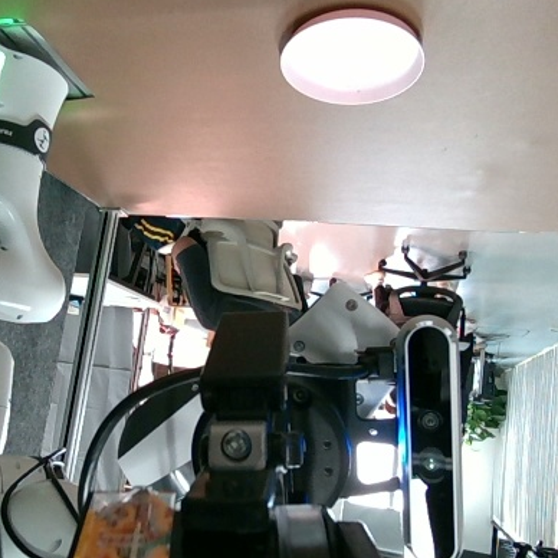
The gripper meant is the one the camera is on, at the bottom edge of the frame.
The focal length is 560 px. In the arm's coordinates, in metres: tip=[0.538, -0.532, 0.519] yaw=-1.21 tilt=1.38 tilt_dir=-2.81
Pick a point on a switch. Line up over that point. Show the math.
Switch: at (124, 550)
Going straight down, the gripper lands at: (174, 502)
Gap right in the picture ≈ -0.011 m
Gap up in the picture ≈ 0.015 m (measured in the arm's xy plane; from this camera angle, the point appears below the landing spot)
Picture right, in the arm's axes = (cos(yaw), sin(yaw)) = (cos(-1.21), sin(-1.21)) = (0.353, -0.936)
Picture up, in the arm's axes = (-sin(yaw), cos(yaw)) = (0.936, 0.353)
Move = gap right × picture right + gap up × picture up = -0.011 × (0.353, -0.936) + 0.015 × (0.936, 0.353) = (0.010, 0.016) m
Goal = tip + move = (0.538, -0.532) + (0.010, 0.016) = (0.548, -0.516) m
Length of the move = √(0.010² + 0.016²) = 0.019 m
Lined up to begin with (within 0.02 m)? 0.019 < 0.02, so yes
